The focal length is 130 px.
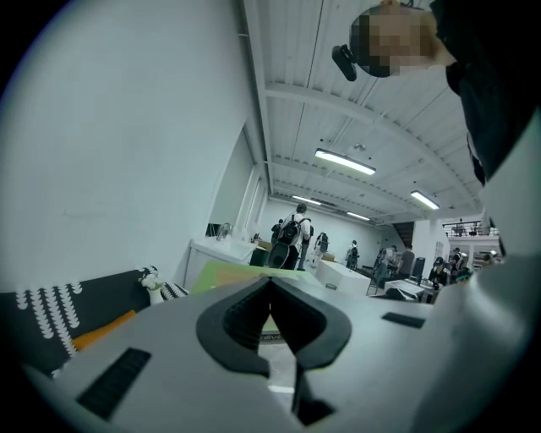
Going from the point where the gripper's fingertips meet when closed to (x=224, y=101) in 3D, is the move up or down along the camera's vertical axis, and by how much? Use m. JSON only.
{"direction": "up", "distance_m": 1.079}

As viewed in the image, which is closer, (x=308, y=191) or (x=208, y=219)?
(x=208, y=219)

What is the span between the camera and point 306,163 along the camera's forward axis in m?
2.858

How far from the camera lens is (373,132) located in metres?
1.384

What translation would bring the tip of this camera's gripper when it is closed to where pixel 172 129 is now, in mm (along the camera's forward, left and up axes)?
(439, 563, 550)

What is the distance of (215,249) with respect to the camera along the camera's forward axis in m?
1.080

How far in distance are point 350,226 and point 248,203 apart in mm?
3540

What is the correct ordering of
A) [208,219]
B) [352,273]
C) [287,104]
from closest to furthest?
1. [208,219]
2. [287,104]
3. [352,273]

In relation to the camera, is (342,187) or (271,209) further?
(271,209)

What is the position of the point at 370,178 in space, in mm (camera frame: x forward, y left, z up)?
(2518, -2427, 885)

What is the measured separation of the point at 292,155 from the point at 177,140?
249.8 cm

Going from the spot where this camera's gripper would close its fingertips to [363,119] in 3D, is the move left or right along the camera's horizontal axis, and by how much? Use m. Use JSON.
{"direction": "right", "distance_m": 1.130}

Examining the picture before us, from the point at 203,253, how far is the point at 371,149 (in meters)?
2.850

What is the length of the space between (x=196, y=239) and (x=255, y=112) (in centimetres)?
192.4

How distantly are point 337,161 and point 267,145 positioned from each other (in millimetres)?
1340

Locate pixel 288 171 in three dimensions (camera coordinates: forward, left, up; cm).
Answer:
(332.4, -54.0, 120.7)

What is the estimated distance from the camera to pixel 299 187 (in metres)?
3.965

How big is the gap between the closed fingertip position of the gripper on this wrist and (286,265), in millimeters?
2076

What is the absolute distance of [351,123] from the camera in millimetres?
1433

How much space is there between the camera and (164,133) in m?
0.511

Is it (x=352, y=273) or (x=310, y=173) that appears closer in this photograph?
(x=352, y=273)

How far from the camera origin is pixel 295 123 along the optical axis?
177.6 centimetres

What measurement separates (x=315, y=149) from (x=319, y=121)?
2.284ft

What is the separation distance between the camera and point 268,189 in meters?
4.044

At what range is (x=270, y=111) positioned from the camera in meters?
1.655

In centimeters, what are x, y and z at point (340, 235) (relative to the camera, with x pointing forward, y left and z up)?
(400.7, -243.6, -66.7)

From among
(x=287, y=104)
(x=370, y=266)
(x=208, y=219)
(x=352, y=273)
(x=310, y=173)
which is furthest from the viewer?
(x=370, y=266)
